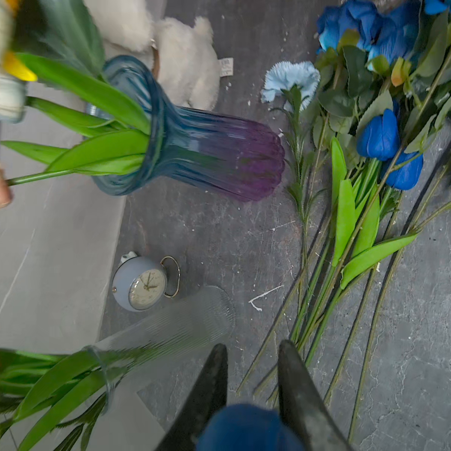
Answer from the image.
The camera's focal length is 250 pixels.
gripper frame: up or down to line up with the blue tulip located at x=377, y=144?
Move up.

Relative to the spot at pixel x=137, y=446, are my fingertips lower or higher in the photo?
The fingertips are higher in the photo.

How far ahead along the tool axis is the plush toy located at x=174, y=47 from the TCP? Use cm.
Something like 34 cm.

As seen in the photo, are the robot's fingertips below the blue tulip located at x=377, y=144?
Yes.

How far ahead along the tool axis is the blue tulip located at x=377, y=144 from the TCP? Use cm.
Something like 18 cm.

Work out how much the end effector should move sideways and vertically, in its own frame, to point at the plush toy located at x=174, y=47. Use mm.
Shift 107 mm left and 124 mm up.

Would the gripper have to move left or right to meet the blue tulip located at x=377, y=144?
It's right for the blue tulip located at x=377, y=144.

